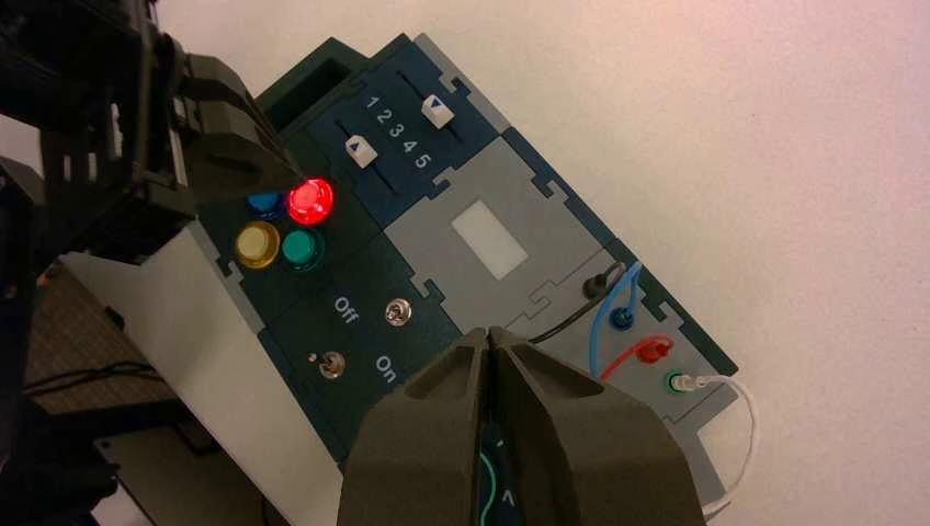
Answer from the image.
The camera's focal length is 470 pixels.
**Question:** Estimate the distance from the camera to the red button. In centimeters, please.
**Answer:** 31.1cm

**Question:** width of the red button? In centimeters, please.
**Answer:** 2.9cm

